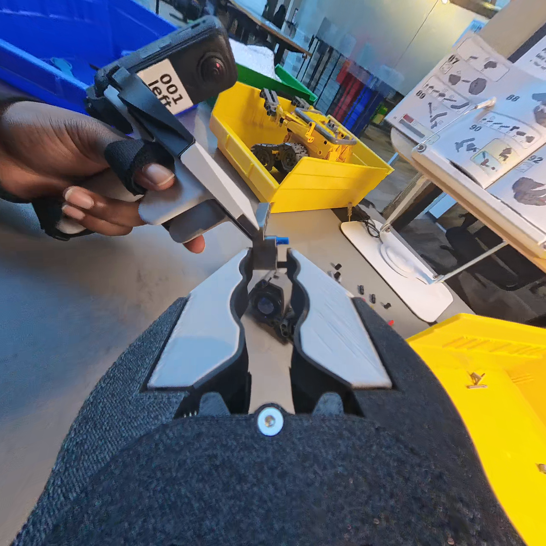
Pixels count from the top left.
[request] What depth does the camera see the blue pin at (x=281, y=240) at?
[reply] Looks like 0.150 meters.
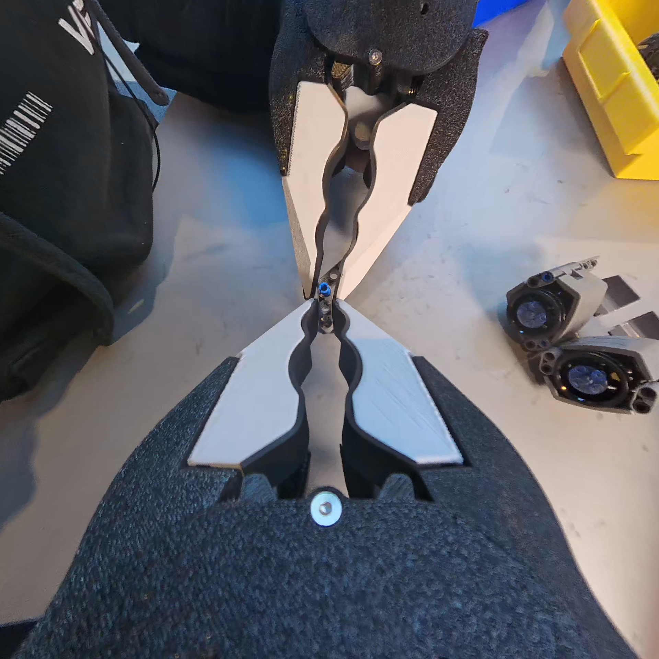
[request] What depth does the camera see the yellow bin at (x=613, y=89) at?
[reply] Looks like 0.225 meters.
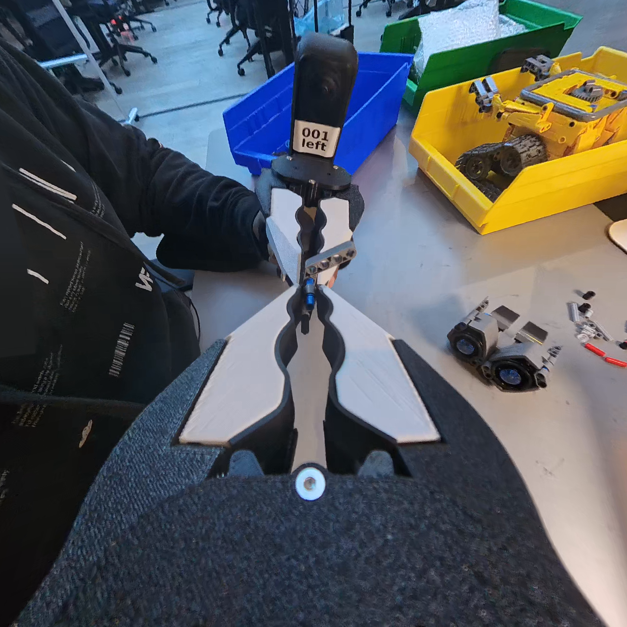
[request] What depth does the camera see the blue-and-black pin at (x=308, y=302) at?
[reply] Looks like 0.141 meters.
